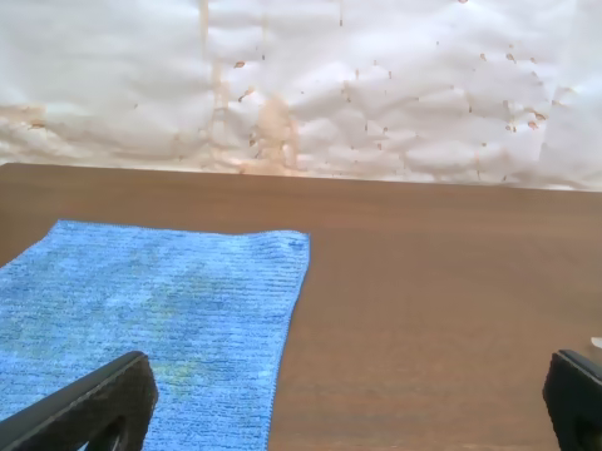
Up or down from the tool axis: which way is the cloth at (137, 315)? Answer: Down
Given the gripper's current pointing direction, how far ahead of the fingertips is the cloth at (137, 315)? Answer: 19.8 centimetres
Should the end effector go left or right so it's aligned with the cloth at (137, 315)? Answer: Left
